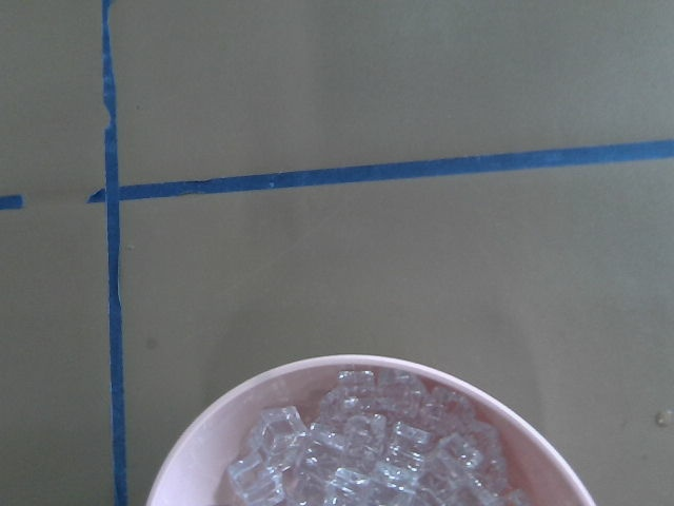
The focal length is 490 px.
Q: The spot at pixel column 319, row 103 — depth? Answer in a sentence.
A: The camera is 30.9 cm from the spot at pixel column 319, row 103.
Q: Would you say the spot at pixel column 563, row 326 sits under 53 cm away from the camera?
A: yes
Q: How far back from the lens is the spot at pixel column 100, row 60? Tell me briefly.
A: 33.7 cm.
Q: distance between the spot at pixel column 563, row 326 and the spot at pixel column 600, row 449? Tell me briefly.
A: Roughly 7.3 cm in a straight line.
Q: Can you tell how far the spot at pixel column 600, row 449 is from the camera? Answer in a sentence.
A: The spot at pixel column 600, row 449 sits about 27.9 cm away.
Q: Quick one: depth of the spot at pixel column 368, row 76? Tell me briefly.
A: 30.4 cm.
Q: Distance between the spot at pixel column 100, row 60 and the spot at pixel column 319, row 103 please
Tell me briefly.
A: 16.1 cm
